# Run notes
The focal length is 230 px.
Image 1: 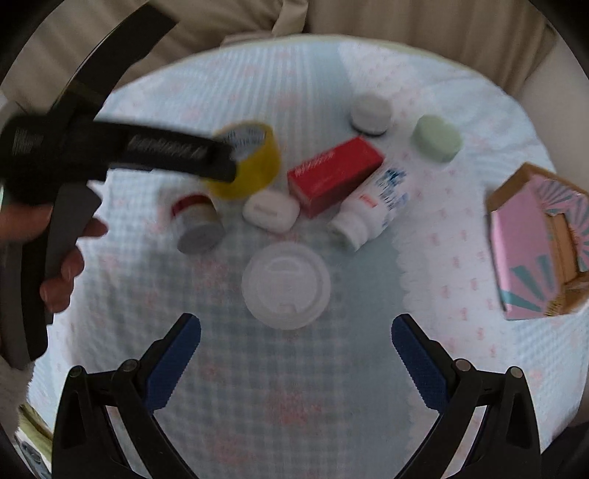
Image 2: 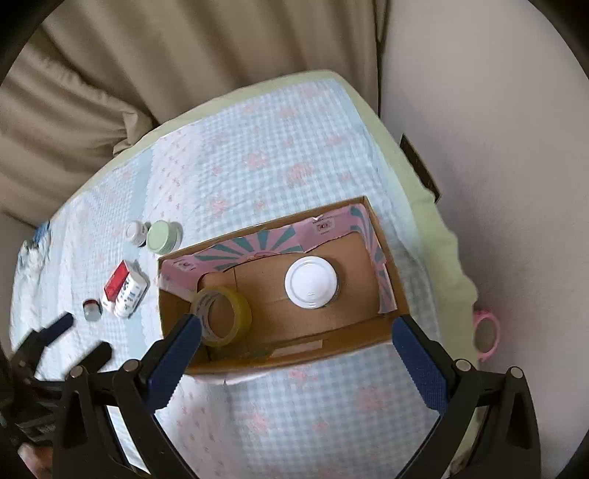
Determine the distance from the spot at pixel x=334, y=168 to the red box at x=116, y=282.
528 millimetres
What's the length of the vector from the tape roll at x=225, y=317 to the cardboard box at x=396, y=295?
268 millimetres
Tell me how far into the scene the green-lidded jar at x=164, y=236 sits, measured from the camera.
390 millimetres
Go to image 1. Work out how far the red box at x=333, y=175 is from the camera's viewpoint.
206 millimetres
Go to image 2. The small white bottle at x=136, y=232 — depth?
412 millimetres
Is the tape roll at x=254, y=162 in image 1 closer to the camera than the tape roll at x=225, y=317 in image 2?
yes
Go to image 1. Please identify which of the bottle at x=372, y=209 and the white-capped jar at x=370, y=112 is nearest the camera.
the bottle
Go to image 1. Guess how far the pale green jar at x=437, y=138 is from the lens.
215 millimetres
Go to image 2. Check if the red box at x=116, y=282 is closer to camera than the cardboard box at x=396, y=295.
no
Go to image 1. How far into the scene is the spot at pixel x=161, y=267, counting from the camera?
227 millimetres
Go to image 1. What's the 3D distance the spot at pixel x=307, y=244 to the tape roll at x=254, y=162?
99 millimetres
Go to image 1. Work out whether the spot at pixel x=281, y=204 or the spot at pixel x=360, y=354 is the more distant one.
the spot at pixel x=281, y=204
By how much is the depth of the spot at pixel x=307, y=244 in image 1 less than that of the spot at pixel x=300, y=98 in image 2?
247 millimetres
